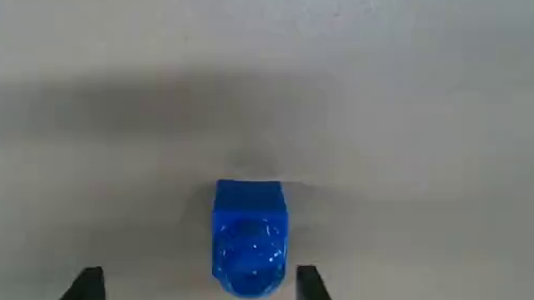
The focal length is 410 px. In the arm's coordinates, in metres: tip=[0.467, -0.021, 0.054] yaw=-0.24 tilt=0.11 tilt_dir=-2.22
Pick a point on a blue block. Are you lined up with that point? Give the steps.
Blue block: at (248, 237)
Going straight down, the gripper lands at: (205, 266)
Gap right in the picture ≈ 0.017 m
Gap up in the picture ≈ 0.013 m
Picture right, in the arm's axes = (cos(yaw), sin(yaw)) = (cos(-0.24), sin(-0.24)) = (0.971, -0.238)
Picture up, in the arm's axes = (-sin(yaw), cos(yaw)) = (0.238, 0.971)
Move = gap right × picture right + gap up × picture up = 0.017 × (0.971, -0.238) + 0.013 × (0.238, 0.971) = (0.020, 0.009) m
Target = tip + move = (0.467, -0.021) + (0.020, 0.009) = (0.487, -0.012) m
Length of the move = √(0.020² + 0.009²) = 0.022 m
Lined up (within 0.02 m)? 0.022 ≥ 0.02, so no
